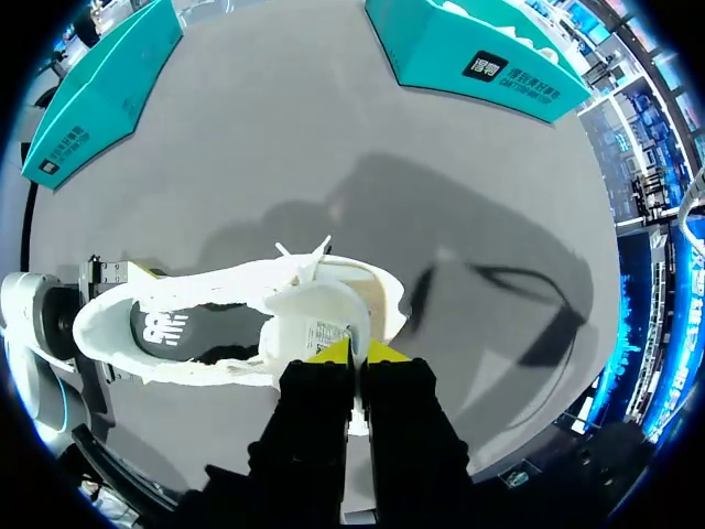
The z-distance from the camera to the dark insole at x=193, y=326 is 162 mm.
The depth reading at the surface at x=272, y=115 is 227 mm.
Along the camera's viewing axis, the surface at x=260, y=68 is 232 mm out.
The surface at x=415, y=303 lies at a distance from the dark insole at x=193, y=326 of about 214 mm.
